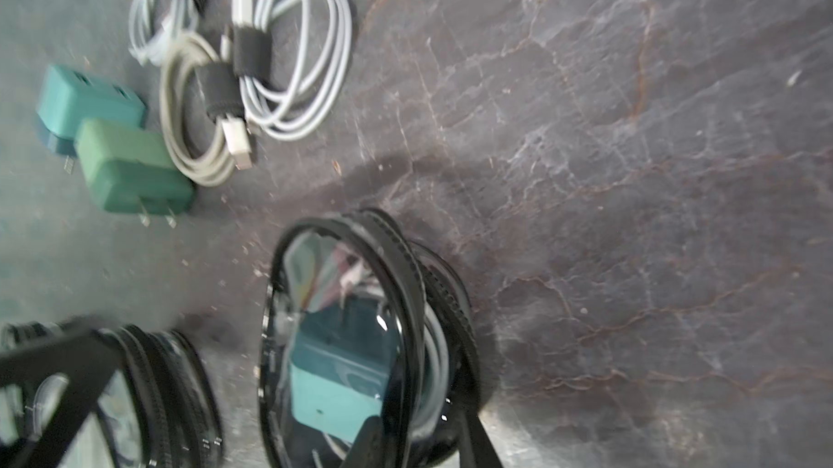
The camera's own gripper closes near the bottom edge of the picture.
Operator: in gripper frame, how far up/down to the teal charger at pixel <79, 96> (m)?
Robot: 0.091 up
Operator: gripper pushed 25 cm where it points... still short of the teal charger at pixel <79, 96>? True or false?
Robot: false
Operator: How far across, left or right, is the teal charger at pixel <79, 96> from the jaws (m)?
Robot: 0.202 to the left
